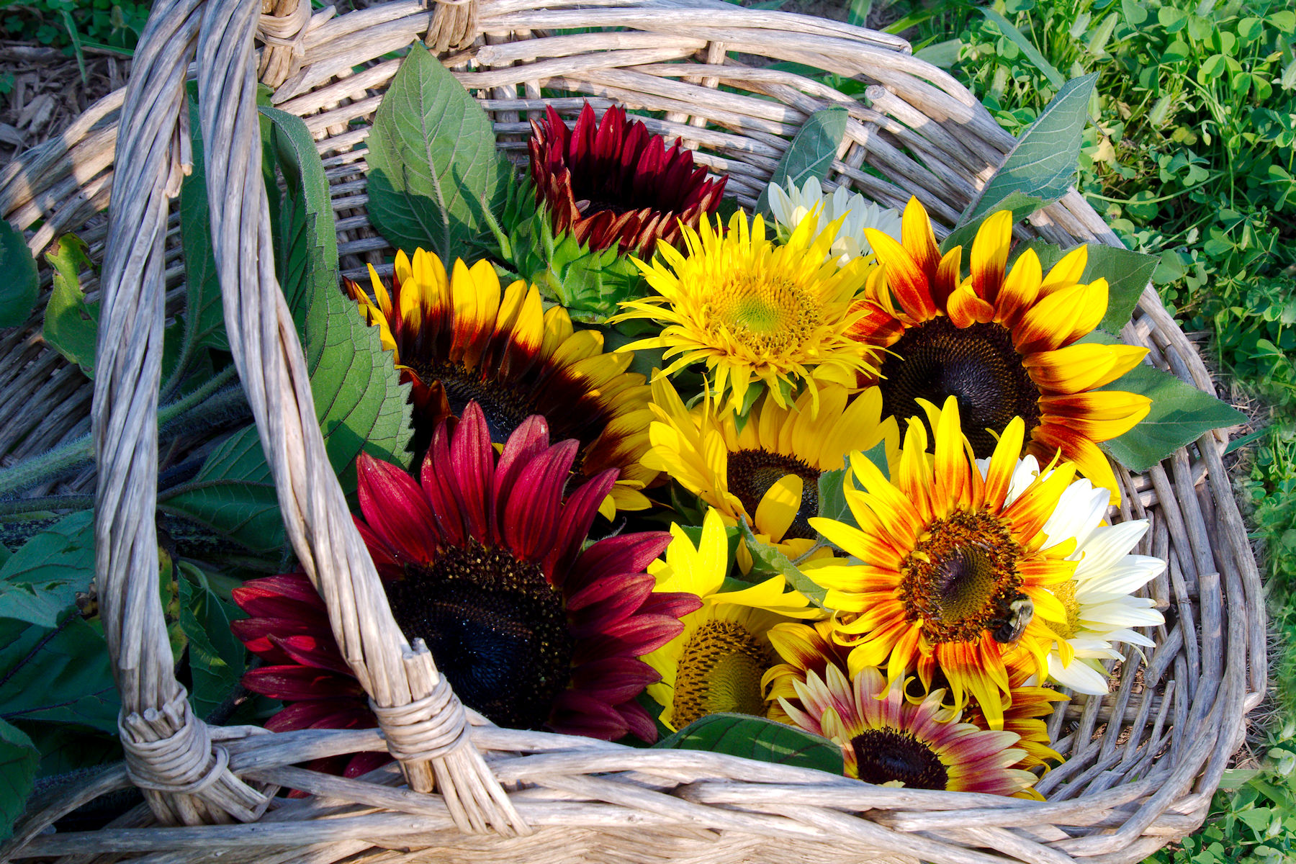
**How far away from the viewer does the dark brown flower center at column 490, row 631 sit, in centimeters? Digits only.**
45.0

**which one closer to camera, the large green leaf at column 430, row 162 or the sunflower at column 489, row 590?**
sunflower

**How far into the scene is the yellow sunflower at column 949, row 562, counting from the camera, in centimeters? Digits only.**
47.1

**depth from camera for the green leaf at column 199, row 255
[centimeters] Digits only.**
51.3

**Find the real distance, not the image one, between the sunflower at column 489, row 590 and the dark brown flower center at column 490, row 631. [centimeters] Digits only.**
1.6

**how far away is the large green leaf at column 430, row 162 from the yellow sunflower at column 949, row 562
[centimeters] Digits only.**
25.9

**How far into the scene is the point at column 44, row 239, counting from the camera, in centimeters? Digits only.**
51.0

